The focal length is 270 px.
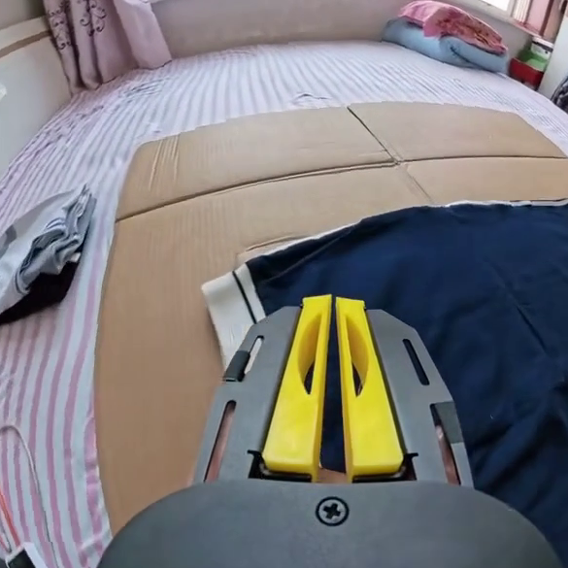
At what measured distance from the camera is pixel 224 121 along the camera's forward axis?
0.914 m

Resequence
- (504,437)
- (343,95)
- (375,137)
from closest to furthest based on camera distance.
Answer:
(504,437), (375,137), (343,95)

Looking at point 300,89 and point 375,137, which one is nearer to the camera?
point 375,137

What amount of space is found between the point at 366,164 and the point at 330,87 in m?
0.742

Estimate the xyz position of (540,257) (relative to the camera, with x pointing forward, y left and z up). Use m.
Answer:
(0.464, -0.602, 0.074)

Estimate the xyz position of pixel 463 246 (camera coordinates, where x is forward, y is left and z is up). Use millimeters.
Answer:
(503, -382, 87)

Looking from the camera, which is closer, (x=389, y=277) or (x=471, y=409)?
(x=471, y=409)

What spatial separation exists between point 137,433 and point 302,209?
547 mm

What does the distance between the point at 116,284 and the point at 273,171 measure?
1.555ft

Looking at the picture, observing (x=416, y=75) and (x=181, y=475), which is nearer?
(x=181, y=475)

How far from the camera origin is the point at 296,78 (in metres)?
1.228

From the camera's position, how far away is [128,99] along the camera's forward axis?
1.300m

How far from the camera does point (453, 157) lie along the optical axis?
2.322ft

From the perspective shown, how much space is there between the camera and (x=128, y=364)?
17.38 inches

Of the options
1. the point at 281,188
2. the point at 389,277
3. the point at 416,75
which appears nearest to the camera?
the point at 389,277

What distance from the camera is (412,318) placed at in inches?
16.81

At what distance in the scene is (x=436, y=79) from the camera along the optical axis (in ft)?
4.106

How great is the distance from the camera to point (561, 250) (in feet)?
1.527

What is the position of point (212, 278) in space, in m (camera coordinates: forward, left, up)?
(0.525, 0.139, 0.012)

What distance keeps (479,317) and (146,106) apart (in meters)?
1.660

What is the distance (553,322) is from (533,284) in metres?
0.099

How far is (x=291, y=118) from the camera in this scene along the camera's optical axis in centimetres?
88.1

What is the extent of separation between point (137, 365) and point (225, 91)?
1310 millimetres
